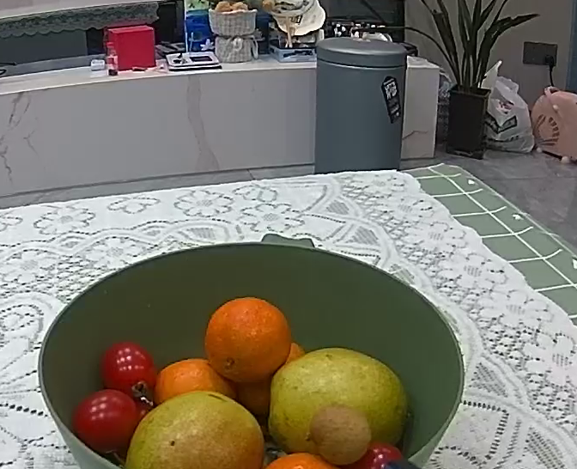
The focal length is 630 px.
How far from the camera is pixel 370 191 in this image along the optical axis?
0.695 meters

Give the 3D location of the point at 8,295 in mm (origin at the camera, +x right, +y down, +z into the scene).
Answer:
(-223, 46, 479)

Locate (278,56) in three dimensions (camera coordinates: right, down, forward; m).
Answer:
(-0.018, -0.547, 1.935)

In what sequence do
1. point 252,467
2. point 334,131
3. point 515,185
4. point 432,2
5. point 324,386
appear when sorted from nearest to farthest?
1. point 252,467
2. point 324,386
3. point 334,131
4. point 515,185
5. point 432,2

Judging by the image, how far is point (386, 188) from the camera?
0.701m

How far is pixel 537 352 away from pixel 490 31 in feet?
5.772

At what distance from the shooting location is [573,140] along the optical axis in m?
2.137

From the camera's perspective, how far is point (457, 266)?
0.548 m

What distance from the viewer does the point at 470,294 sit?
0.504 m

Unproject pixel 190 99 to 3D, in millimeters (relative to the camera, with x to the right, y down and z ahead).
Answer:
(-271, -389, 1804)

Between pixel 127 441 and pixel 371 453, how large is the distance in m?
0.116

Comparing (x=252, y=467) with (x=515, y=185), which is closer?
(x=252, y=467)

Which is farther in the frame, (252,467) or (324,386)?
(324,386)

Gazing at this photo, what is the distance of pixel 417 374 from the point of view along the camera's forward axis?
1.056ft

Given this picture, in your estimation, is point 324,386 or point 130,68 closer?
point 324,386

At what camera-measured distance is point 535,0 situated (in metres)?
2.256

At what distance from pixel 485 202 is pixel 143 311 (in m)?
0.448

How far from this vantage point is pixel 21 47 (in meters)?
1.868

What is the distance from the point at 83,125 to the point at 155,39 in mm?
427

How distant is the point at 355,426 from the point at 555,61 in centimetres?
250.1

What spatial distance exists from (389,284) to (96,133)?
156.0 cm

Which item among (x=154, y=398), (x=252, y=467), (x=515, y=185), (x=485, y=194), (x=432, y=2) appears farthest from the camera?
(x=432, y=2)

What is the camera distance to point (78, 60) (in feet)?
6.304
